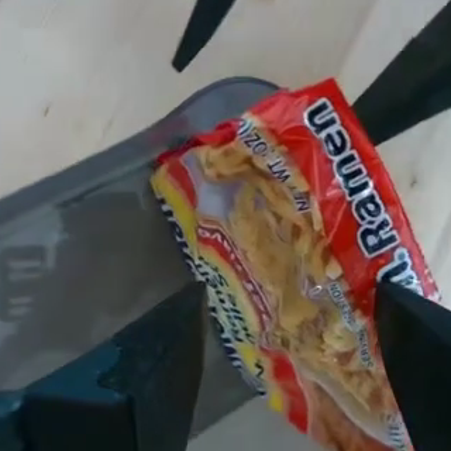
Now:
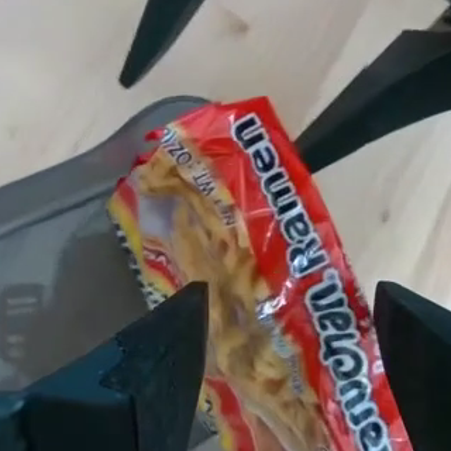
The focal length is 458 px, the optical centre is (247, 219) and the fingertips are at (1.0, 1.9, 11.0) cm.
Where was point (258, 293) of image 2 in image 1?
[329, 272]
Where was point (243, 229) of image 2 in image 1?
[317, 213]
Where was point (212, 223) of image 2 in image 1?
[283, 207]
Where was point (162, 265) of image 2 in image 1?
[217, 242]
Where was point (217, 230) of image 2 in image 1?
[289, 215]
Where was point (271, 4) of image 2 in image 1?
out of view
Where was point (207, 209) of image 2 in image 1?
[278, 194]
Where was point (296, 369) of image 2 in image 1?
[365, 343]
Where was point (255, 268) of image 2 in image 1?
[327, 249]
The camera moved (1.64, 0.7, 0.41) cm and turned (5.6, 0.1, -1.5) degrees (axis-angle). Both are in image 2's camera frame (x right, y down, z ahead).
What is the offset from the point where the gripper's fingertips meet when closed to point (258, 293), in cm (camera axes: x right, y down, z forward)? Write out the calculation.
Same point in image 1: (329, 272)
Lens distortion: small
Without the rotation = (329, 272) rotated by (-5.6, -0.1, 1.5) degrees = (327, 320)
Parallax in x = 327 - 258 = 69 px
Pixels from centre = 327 - 247 = 80 px
Depth = (focal length * move right - pixels from centre * move ahead) / parallax = (458 * 1.64 - 80 * 0.41) / 69 = (751.12 - 32.8) / 69 = 718.32 / 69 = 10.4 cm
Right of the camera = (x - centre x) * depth / focal length = (258 - 247) * 10.4 / 458 = 0.2 cm
Down from the camera = (y - centre y) * depth / focal length = (293 - 219) * 10.4 / 458 = 1.7 cm
Offset = (right, down, depth) - fingertips = (0.2, 1.7, 10.4) - (1.0, 1.9, 11.0) = (-0.8, -0.2, -0.6) cm
Between the fingers? yes
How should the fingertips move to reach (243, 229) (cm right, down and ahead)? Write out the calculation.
Same point in image 1: (317, 213)
Lens distortion: small
Without the rotation = (317, 213) rotated by (-5.6, -0.1, 1.5) degrees = (316, 260)
Parallax in x = 316 - 243 = 73 px
Pixels from centre = 316 - 247 = 69 px
Depth = (focal length * move right - pixels from centre * move ahead) / parallax = (458 * 1.64 - 69 * 0.41) / 73 = (751.12 - 28.29) / 73 = 722.83 / 73 = 9.9 cm
Right of the camera = (x - centre x) * depth / focal length = (243 - 247) * 9.9 / 458 = -0.1 cm
Down from the camera = (y - centre y) * depth / focal length = (229 - 219) * 9.9 / 458 = 0.2 cm
Offset = (right, down, depth) - fingertips = (-0.1, 0.2, 9.9) - (1.0, 1.9, 11.0) = (-1.1, -1.7, -1.1) cm
Between the fingers? no
